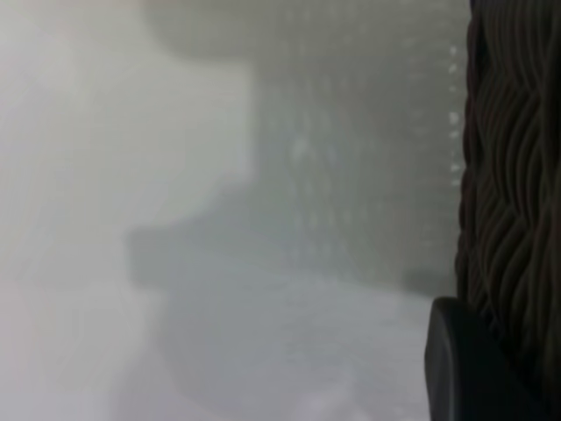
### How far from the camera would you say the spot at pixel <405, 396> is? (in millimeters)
213 millimeters

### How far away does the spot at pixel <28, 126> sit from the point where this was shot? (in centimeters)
18.2 centimeters

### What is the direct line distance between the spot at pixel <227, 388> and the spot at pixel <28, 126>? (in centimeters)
11.9 centimeters

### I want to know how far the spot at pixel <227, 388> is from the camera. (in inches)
8.2 inches

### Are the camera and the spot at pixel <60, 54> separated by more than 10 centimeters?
yes

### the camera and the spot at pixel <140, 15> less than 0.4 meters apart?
yes

